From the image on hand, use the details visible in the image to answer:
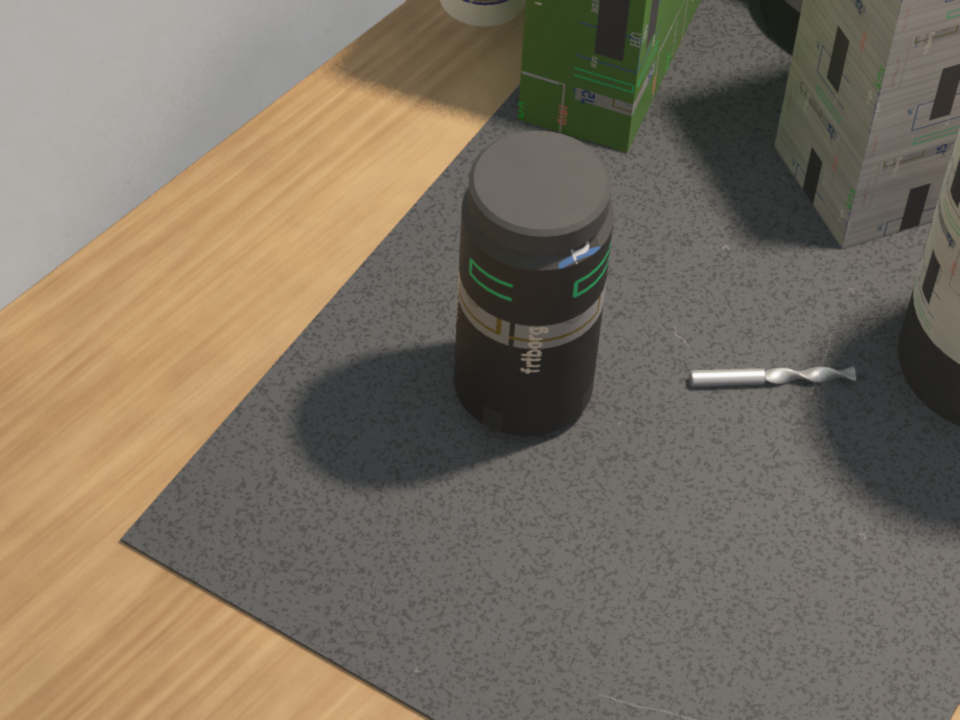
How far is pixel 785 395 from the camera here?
3.478ft

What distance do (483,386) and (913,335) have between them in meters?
0.199

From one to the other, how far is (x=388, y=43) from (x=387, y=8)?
1221 mm

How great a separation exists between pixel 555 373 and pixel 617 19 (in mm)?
188

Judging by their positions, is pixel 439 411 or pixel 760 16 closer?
pixel 439 411

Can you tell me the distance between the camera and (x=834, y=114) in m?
1.081

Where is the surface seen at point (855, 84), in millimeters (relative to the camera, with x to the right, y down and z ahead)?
(170, -125, 1052)

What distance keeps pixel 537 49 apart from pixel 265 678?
34.3 centimetres

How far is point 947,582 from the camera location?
3.283ft

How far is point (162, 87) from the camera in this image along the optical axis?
231.6 centimetres

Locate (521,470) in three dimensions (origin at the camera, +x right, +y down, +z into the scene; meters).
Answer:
(0.018, 0.049, 1.029)

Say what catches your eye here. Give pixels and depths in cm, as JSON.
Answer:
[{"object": "jar", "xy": [531, 282], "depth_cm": 94.9}]

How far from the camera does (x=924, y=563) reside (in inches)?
39.61

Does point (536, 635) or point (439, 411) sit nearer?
point (536, 635)

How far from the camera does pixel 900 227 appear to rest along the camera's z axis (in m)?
1.121

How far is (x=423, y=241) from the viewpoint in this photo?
1.109 meters

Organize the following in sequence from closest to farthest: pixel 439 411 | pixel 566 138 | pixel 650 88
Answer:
1. pixel 566 138
2. pixel 439 411
3. pixel 650 88

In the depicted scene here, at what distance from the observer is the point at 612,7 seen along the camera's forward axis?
1.079 m
